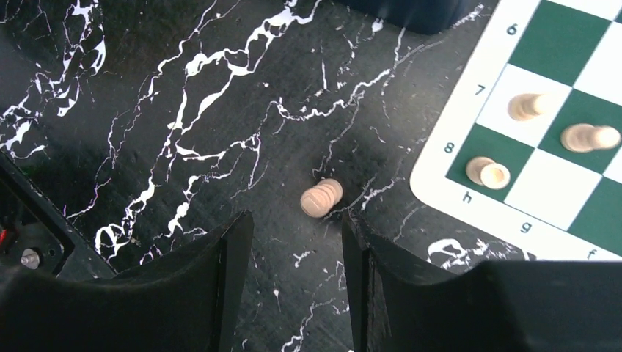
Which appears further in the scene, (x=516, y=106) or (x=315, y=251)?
(x=315, y=251)

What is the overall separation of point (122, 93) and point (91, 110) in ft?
0.116

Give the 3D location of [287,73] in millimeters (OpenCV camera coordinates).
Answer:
(-17, -72, 216)

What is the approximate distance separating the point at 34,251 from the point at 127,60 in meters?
0.199

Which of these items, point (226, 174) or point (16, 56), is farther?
point (16, 56)

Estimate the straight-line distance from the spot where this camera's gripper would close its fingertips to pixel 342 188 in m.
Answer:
0.073

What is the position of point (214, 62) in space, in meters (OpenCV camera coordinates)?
(-0.070, -0.084, 0.228)

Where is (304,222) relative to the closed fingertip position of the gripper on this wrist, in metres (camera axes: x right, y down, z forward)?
(0.003, 0.013, 0.076)

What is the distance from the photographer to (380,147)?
0.206 m

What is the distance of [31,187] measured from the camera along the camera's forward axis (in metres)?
0.288

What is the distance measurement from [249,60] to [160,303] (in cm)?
19.6

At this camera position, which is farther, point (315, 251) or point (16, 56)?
point (16, 56)

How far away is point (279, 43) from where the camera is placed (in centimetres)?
21.5

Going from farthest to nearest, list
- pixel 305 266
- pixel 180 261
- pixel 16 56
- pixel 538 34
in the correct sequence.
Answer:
pixel 16 56, pixel 305 266, pixel 538 34, pixel 180 261

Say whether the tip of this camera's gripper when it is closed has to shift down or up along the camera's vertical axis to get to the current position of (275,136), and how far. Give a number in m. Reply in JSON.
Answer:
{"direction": "up", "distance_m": 0.047}

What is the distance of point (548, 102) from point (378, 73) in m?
0.093

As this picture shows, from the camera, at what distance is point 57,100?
268mm

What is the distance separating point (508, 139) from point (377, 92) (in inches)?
3.26

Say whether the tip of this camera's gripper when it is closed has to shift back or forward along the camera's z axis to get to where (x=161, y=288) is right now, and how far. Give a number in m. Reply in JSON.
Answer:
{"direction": "back", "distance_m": 0.091}

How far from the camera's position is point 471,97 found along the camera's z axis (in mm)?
189

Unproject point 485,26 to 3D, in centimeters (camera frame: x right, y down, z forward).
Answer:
(10.1, -8.9, 18.3)

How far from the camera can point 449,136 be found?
194mm

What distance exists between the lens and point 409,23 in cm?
18.9

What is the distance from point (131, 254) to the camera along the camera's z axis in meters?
0.267

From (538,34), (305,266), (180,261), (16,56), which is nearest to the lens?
(180,261)

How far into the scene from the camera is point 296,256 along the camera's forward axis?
0.755 feet

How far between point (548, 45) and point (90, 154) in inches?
13.21
